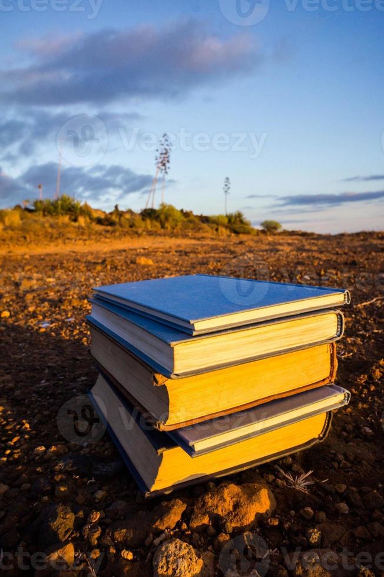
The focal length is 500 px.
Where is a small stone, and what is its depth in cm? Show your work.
Position in the image: (232, 505)
Endpoints: (192, 513), (274, 497)
Apparent size = sqrt((274 - 192)**2 + (513 - 497)**2) = 84 px
Real size ~ 6.3 cm
Distance = focal length * real size / apparent size = 500 * 6.3 / 84 = 37.5 cm
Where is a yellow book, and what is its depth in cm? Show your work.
Position in the image: (214, 382)
Endpoints: (115, 384), (334, 379)
Apparent size = sqrt((334 - 115)**2 + (384 - 379)**2) = 219 px
Real size ~ 18.2 cm
Distance = focal length * real size / apparent size = 500 * 18.2 / 219 = 41.6 cm
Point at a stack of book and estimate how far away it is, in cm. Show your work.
Position in the image: (214, 373)
Endpoints: (92, 391), (336, 355)
Apparent size = sqrt((336 - 92)**2 + (391 - 355)**2) = 247 px
Real size ~ 20.5 cm
Distance = focal length * real size / apparent size = 500 * 20.5 / 247 = 41.5 cm
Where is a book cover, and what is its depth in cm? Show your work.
Position in the image: (217, 299)
Endpoints: (95, 294), (348, 299)
Apparent size = sqrt((348 - 95)**2 + (299 - 294)**2) = 253 px
Real size ~ 22.0 cm
Distance = focal length * real size / apparent size = 500 * 22.0 / 253 = 43.5 cm
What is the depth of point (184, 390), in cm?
37.7
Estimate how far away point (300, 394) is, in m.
0.446
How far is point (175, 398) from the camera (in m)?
0.374
